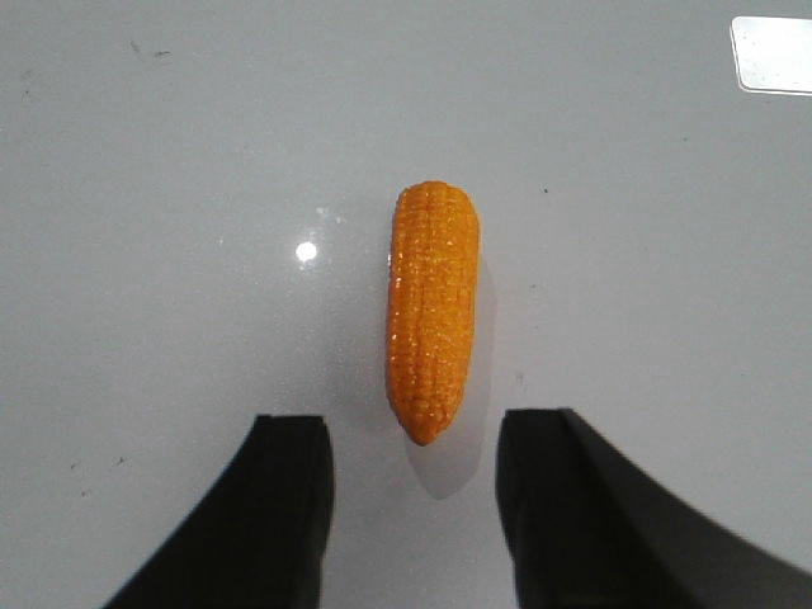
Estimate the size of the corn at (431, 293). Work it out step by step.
Actual span ≈ 13.3 cm
Opposite edges: (423, 444), (438, 182)
Span in the image = sqrt((438 - 423)^2 + (444 - 182)^2) = 262 px
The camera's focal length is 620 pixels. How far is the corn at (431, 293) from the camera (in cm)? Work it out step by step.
Distance = focal length * actual span / span in the image = 620 * 13.3 / 262 = 31.5 cm
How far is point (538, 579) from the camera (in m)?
0.09
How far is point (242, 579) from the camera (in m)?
0.08
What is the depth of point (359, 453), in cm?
30.3
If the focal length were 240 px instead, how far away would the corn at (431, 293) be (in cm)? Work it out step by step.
Distance = focal length * actual span / span in the image = 240 * 13.3 / 262 = 12.2 cm
